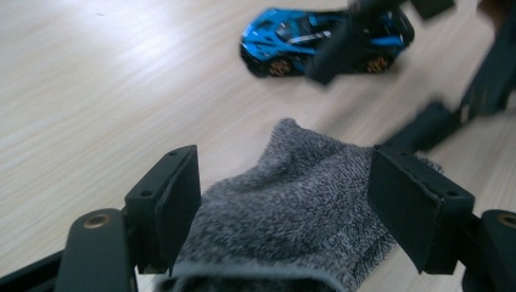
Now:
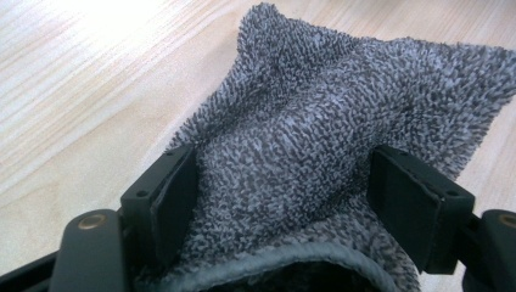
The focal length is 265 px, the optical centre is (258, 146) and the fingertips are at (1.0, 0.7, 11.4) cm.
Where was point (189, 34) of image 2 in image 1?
[234, 123]
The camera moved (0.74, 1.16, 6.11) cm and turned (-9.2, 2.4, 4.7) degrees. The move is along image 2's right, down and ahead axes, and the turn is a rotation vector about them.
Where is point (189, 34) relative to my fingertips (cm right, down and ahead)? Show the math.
Same point in image 1: (234, 123)
Lens distortion: small
Corrected for the turn = (234, 123) rotated by (9.2, -2.4, -4.7) degrees = (218, 82)
Parallax in y = 82 - 34 = 48 px
Pixels from centre = 82 - 146 = -64 px
Depth = (focal length * move down - pixels from centre * move ahead) / parallax = (265 * 1.16 - (-64) * 6.11) / 48 = (307.4 - (-391.04)) / 48 = 698.44 / 48 = 14.6 cm
Right of the camera = (x - centre x) * depth / focal length = (189 - 258) * 14.6 / 265 = -3.8 cm
Down from the camera = (y - centre y) * depth / focal length = (34 - 146) * 14.6 / 265 = -6.2 cm
From the fingertips = (right, down, depth) - fingertips = (-3.8, -6.2, 14.6) - (1.0, 0.7, 11.4) = (-4.8, -6.9, 3.2) cm
Between the fingers? no
